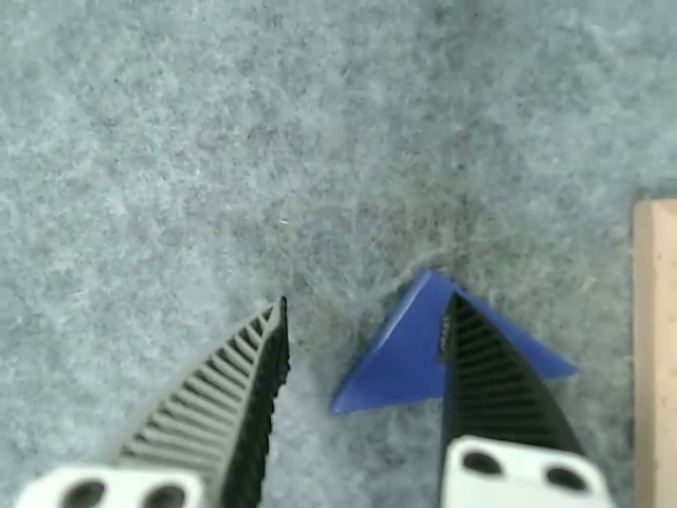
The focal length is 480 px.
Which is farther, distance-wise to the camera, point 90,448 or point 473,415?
point 90,448

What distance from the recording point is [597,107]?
13.8 centimetres

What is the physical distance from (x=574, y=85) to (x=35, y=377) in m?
0.175

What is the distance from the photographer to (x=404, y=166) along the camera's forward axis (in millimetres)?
138

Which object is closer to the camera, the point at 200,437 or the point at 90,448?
the point at 200,437

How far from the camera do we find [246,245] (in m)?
0.137

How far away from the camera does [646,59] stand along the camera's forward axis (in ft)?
0.455

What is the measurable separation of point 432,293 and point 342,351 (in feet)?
0.101

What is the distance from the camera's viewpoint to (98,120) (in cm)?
13.7

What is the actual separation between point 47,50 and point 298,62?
72 mm

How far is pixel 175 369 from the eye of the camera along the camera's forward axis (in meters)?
0.136

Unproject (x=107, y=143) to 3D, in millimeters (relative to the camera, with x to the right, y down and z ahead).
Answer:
(-65, -31, 137)

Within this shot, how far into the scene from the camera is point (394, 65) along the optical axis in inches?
5.42

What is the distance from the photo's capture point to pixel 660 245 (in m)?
0.130

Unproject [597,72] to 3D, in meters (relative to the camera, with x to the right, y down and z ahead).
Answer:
(0.075, -0.052, 0.138)

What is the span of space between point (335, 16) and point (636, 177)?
9.8 centimetres

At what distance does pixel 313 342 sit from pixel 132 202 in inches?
2.56

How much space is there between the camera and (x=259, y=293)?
13.6cm

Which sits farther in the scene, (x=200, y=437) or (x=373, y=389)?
(x=373, y=389)

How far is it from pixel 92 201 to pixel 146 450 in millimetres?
84

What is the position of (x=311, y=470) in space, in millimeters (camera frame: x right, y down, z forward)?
(-7, 62, 137)
